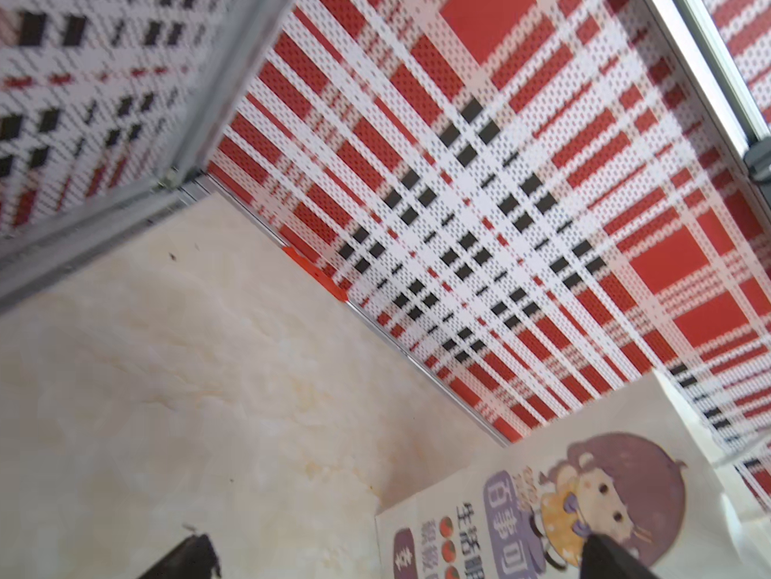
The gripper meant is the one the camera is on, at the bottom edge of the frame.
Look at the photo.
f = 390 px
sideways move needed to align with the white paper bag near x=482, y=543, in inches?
2.6 in to the right.
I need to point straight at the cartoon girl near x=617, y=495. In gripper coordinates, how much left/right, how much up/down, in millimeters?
133 mm to the right; 94 mm down.
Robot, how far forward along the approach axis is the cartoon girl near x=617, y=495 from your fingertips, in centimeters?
10.4 cm.
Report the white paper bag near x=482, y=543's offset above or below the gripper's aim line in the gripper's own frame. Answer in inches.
6.6 in down.
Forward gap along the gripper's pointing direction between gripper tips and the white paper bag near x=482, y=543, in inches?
5.1 in.
